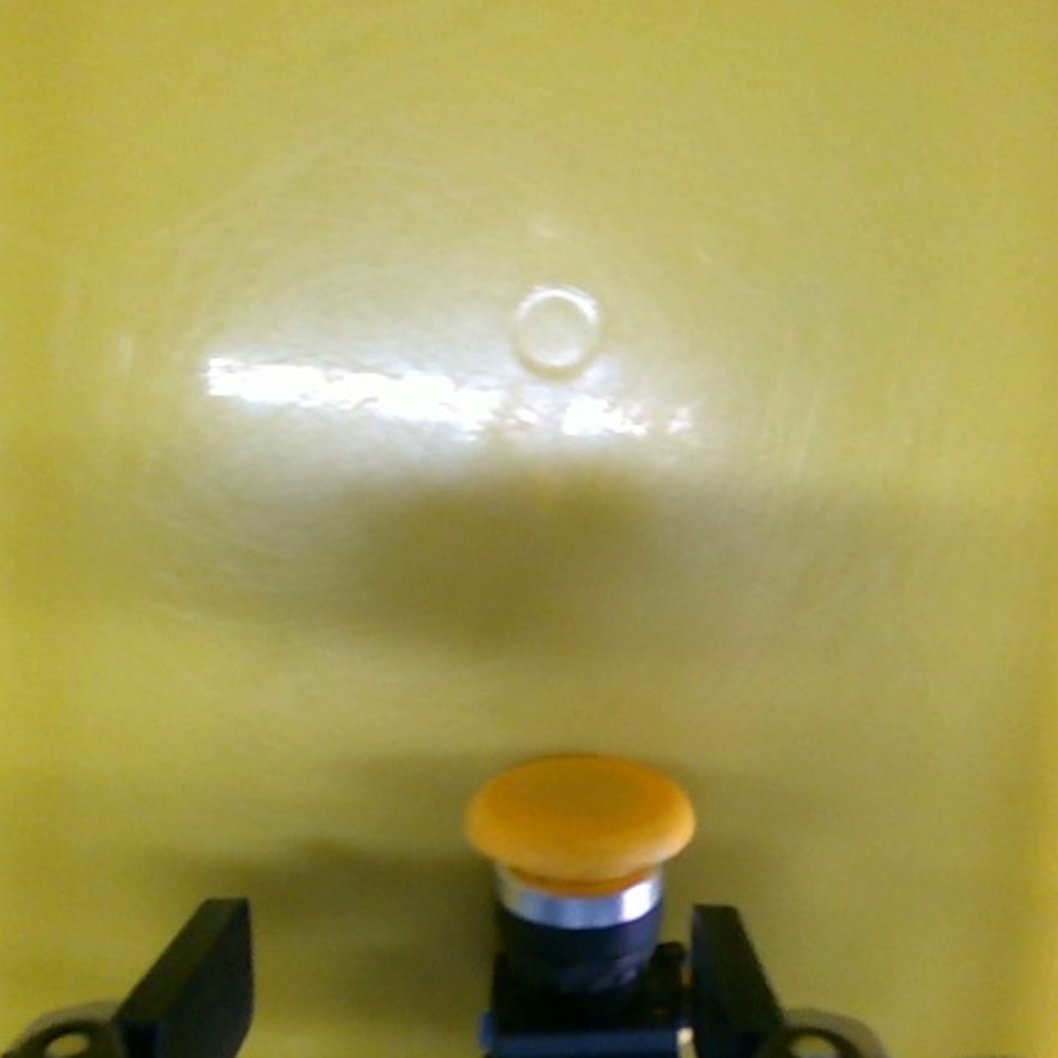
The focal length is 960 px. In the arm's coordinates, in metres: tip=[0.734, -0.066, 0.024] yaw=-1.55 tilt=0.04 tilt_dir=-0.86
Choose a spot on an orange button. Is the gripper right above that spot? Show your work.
Orange button: pixel (582, 826)
Going straight down, the gripper lands at: (479, 897)
Gap right in the image: about 0.017 m
Gap up in the image: about 0.022 m
Image right, in the arm's axes = (cos(yaw), sin(yaw)) = (cos(-1.55), sin(-1.55)) = (0.021, -1.000)
Image up, in the arm's axes = (-sin(yaw), cos(yaw)) = (1.000, 0.021)
Move = gap right * image right + gap up * image up = 0.017 * (0.021, -1.000) + 0.022 * (1.000, 0.021) = (0.022, -0.017) m
New position = tip + move = (0.734, -0.066) + (0.022, -0.017) = (0.756, -0.083) m
Length of the move = sqrt(0.022^2 + (-0.017)^2) = 0.028 m
Lined up (within 0.02 m)? 0.028 >= 0.02, so no
